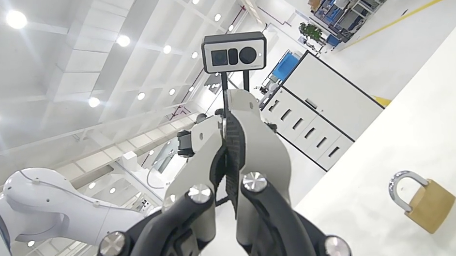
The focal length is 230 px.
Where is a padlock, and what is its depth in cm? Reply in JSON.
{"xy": [428, 202], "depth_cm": 21.7}
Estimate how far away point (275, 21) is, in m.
6.008
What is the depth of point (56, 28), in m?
2.860
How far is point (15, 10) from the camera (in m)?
2.362
